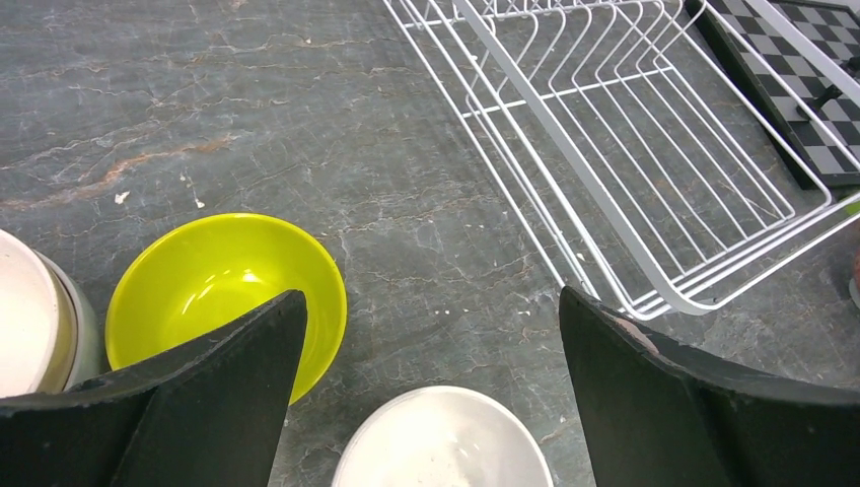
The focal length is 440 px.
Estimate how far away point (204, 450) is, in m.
0.084
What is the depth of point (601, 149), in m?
0.417
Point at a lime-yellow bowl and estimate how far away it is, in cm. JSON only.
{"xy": [223, 289], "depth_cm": 26.3}
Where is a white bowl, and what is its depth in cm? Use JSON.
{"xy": [441, 441], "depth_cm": 25.1}
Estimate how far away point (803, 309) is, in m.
0.384
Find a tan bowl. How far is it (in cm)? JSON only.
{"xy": [30, 325], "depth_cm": 16.7}
